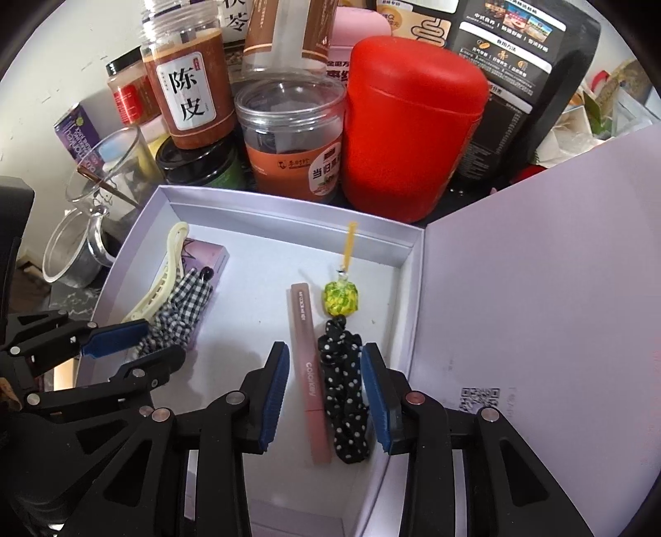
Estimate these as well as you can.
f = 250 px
1. Compared with pixel (393, 399), is pixel (376, 69) closer to the camera? Answer yes or no.
No.
2. What's the depth of pixel (198, 395) in this frame?
Close to 164 millimeters.
3. Estimate how far pixel (303, 286) lies from pixel (507, 158) in the physical scene.
It's about 230 millimeters.
4. Note to self: check how much farther pixel (303, 286) is from the camera than pixel (418, 259).
That's about 32 millimeters.
5. Report the depth value at pixel (507, 158).
Roughly 180 millimeters.
